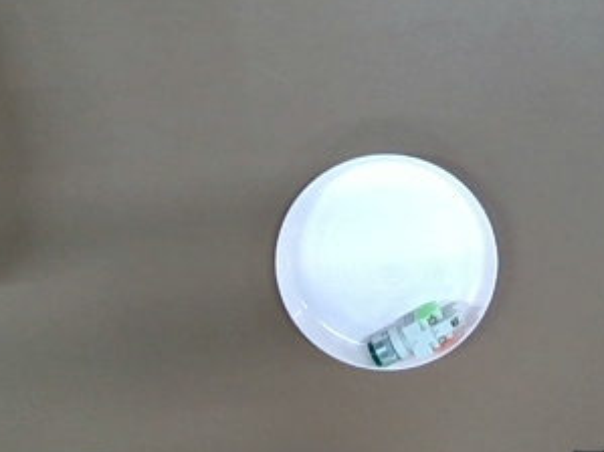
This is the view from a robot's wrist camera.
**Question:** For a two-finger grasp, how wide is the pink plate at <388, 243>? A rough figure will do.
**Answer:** 19 centimetres.

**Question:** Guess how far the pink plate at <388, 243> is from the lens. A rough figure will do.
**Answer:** 66 centimetres.

